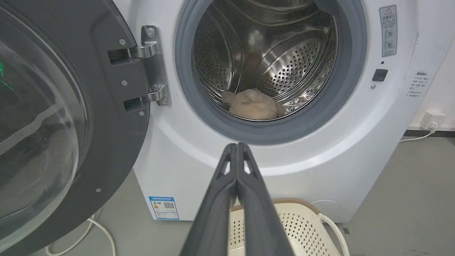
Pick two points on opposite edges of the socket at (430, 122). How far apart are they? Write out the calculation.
Real span ≈ 11.0 cm
Edge pixels: (427, 129), (437, 110)
Span in the image = √((437 − 427)² + (129 − 110)²) = 21 px
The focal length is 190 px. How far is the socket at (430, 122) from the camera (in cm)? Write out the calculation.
Depth = focal length × real span / span in the image = 190 × 11.0 / 21 = 99.5 cm
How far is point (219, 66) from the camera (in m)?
0.707
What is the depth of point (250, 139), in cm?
43.6
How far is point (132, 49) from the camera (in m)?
0.292
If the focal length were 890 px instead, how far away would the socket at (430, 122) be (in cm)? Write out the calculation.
Depth = focal length × real span / span in the image = 890 × 11.0 / 21 = 466.2 cm
